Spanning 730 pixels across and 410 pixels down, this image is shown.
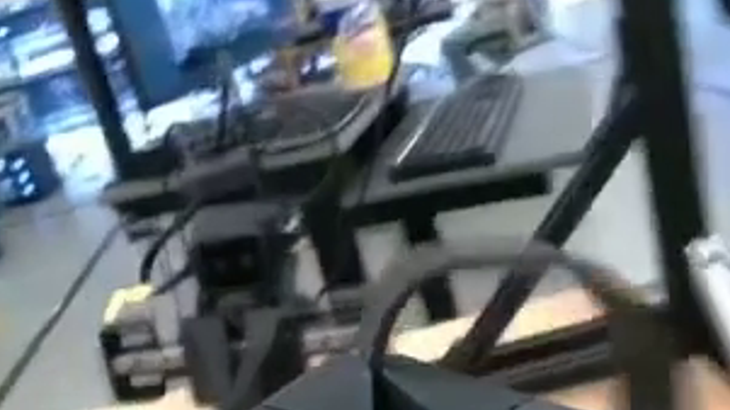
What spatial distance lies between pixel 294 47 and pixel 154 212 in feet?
1.645

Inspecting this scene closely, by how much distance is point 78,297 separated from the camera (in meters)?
3.794

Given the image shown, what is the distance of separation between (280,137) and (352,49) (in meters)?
0.328

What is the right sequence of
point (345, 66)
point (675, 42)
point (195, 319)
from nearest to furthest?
point (195, 319)
point (675, 42)
point (345, 66)

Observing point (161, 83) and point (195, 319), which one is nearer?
point (195, 319)

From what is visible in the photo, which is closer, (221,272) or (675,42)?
(221,272)

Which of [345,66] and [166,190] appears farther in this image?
[345,66]

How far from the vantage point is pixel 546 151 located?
113.4 centimetres

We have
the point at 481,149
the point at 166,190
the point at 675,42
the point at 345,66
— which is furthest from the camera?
the point at 345,66

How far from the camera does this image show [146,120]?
120.1cm

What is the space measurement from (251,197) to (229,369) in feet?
0.448

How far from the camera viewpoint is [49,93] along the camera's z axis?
4.764m

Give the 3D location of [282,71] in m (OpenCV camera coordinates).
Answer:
(-0.169, -0.264, 1.575)

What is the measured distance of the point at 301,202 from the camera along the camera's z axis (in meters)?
1.120

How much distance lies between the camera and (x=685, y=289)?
0.683 m

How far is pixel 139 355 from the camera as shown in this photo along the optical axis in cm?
49.5

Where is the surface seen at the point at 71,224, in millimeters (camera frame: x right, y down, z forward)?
(-1927, 126, 4974)

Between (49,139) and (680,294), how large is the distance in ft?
15.546

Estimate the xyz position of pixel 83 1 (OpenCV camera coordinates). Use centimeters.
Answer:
(-46.3, -33.3, 126.2)

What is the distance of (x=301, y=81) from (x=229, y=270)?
3.739 ft

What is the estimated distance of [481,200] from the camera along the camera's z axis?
113.9 cm

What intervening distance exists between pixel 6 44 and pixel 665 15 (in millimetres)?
4753

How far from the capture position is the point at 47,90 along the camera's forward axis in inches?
187.37
